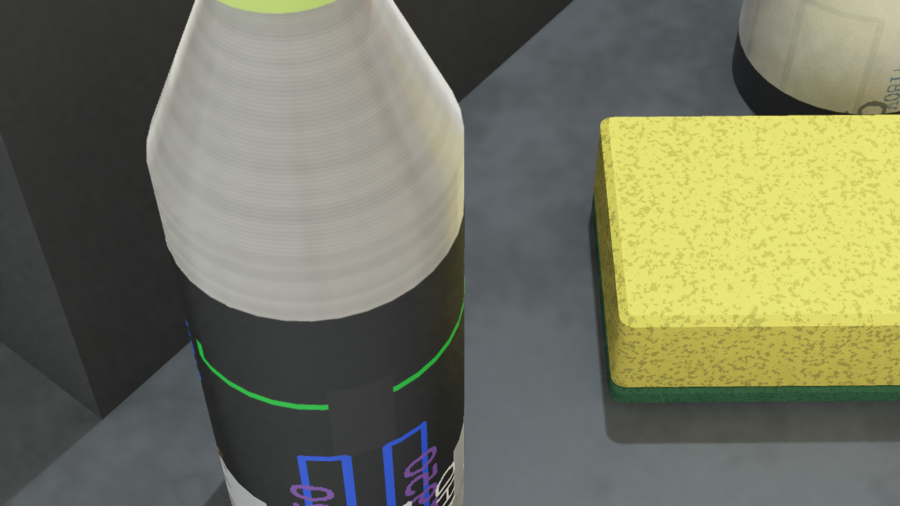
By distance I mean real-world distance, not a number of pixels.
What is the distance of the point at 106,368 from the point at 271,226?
0.14 meters

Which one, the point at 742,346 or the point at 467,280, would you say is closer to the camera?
the point at 742,346

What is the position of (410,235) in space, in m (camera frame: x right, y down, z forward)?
(-0.007, -0.003, 0.242)

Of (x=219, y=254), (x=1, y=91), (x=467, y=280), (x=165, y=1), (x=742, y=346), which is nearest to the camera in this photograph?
(x=219, y=254)

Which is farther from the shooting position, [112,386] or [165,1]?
[112,386]

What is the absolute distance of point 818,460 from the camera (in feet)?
1.16

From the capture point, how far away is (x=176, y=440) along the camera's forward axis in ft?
1.17

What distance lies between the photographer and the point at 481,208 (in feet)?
1.33

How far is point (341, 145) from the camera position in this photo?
0.23 m

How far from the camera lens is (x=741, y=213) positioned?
35.7 centimetres

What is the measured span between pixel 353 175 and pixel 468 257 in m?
0.17

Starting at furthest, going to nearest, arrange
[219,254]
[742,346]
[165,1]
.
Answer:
[742,346], [165,1], [219,254]

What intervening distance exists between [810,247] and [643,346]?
4.9 centimetres

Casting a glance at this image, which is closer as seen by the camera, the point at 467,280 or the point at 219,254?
the point at 219,254

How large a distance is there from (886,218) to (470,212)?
114 mm

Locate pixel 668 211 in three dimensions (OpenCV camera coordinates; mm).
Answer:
(54, -10, 358)

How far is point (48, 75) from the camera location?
284 mm

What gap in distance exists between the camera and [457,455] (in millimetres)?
317

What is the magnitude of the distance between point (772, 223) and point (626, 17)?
0.407 ft

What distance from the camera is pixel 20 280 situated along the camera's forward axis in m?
0.33

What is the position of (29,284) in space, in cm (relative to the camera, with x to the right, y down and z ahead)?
(-9.7, 0.7, 33.1)

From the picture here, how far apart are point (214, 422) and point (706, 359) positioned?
0.401 feet

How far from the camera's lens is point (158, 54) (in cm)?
30.8
